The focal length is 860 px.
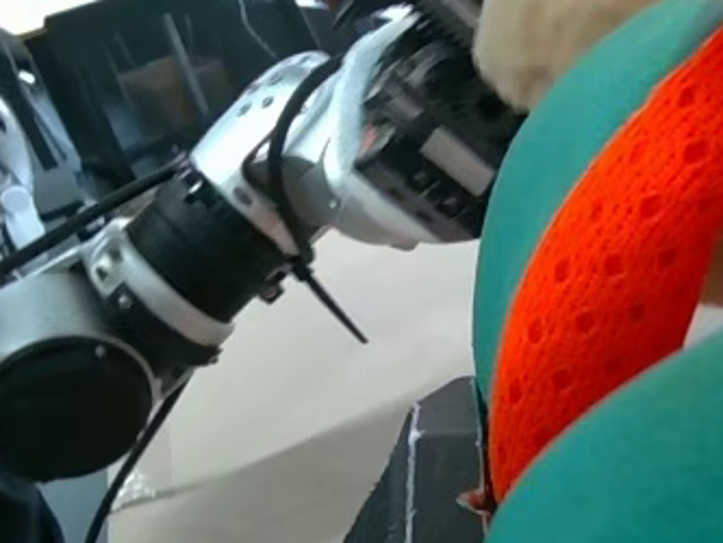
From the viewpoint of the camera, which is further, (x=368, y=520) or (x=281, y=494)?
(x=281, y=494)

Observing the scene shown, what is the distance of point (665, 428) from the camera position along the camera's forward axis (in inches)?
2.12

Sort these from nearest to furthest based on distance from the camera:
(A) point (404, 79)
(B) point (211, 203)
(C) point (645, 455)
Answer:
(C) point (645, 455)
(A) point (404, 79)
(B) point (211, 203)

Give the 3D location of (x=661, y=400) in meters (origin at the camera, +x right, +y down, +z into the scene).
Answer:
(0.020, 0.009, 0.055)

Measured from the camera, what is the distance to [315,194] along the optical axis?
12.16 inches

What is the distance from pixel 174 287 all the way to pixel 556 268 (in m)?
0.288

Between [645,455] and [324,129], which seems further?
[324,129]

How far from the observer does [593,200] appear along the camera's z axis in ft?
0.198

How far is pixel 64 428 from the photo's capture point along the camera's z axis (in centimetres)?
33.6

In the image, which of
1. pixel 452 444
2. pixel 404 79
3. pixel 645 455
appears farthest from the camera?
pixel 404 79

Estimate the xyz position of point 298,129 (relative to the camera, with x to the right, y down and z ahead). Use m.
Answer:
(-0.021, -0.049, 0.303)

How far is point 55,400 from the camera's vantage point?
12.90 inches

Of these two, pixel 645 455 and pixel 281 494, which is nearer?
pixel 645 455

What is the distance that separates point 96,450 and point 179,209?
10.2 centimetres

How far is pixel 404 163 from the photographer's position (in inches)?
9.95

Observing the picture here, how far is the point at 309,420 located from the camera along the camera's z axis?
41.4 cm

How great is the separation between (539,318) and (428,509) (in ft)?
0.062

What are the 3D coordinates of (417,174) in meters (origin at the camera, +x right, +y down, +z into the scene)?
(0.017, -0.028, 0.254)

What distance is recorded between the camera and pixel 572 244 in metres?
0.061

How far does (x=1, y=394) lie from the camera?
1.048 feet

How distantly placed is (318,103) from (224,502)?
0.189m

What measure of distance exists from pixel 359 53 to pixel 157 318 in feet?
0.442

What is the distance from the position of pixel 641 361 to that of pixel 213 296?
0.953 ft
